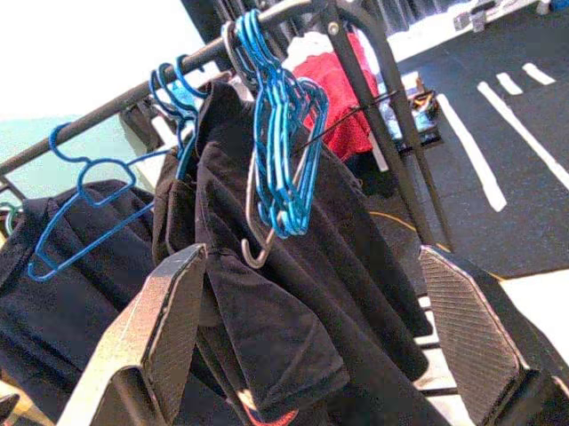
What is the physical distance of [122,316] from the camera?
0.081 meters

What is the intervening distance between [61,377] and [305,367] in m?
0.491

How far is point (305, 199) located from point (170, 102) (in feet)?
0.630

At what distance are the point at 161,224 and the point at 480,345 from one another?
0.325 meters

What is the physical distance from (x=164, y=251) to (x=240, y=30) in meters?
0.235

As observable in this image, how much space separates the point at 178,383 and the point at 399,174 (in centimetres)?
43.8

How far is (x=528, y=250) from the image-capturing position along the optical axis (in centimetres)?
94.7

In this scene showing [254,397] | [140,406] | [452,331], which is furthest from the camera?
[254,397]

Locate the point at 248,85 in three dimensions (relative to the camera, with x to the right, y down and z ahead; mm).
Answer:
(-37, -129, 383)

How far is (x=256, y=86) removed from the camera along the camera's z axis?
0.382 metres

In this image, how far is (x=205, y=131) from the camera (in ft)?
1.322

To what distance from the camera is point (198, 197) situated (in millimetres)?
362

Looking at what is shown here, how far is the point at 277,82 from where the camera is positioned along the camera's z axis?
14.78 inches

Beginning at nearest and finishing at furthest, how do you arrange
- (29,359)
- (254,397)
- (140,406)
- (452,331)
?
(140,406)
(452,331)
(254,397)
(29,359)

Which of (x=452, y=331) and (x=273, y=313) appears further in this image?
(x=273, y=313)

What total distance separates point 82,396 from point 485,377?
0.265 feet

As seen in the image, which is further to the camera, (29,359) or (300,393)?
(29,359)

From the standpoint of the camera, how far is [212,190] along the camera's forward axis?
1.208 ft

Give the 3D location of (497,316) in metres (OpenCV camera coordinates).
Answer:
(0.045, 0.023, 0.076)

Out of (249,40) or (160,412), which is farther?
(249,40)

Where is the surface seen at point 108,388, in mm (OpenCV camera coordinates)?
(-31, 32, 64)

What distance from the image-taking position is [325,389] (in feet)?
1.230

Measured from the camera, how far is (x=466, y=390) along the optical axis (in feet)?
0.285
